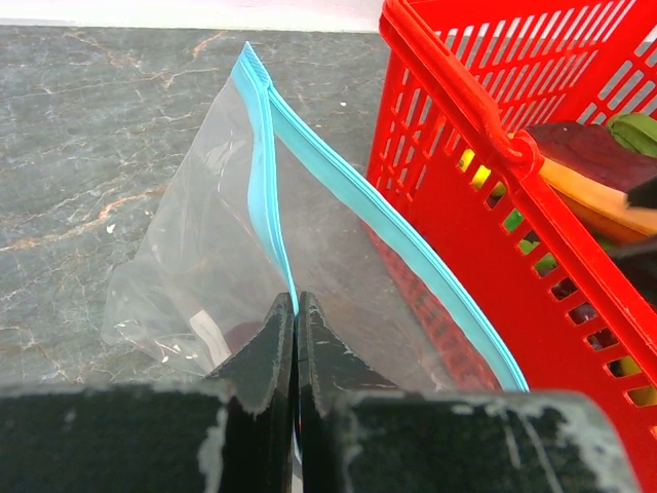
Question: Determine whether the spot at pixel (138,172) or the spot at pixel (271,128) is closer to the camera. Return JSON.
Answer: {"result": "spot at pixel (271,128)"}

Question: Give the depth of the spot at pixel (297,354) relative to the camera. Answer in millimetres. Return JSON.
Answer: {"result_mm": 105}

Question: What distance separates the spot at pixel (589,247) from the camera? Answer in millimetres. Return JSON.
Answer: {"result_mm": 221}

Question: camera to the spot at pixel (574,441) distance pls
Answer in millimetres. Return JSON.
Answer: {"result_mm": 32}

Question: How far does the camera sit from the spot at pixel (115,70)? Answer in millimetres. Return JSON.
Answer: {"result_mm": 534}

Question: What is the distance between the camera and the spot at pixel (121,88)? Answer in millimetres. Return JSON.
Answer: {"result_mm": 520}

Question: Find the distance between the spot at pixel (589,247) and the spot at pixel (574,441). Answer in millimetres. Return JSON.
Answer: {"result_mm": 218}

